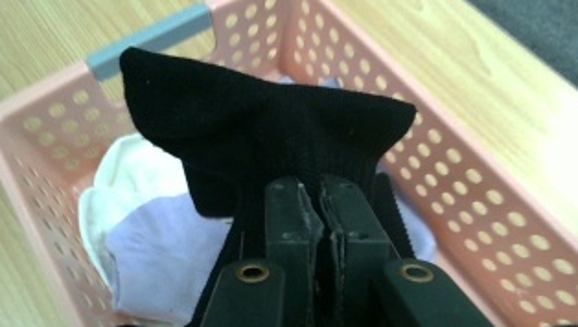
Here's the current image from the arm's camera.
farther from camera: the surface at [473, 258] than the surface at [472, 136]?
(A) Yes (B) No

A

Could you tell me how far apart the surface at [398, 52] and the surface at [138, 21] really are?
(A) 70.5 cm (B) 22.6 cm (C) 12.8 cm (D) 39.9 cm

B

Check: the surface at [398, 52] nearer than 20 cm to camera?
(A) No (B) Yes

A

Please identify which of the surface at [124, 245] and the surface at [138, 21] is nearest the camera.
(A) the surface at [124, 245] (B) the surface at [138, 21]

A

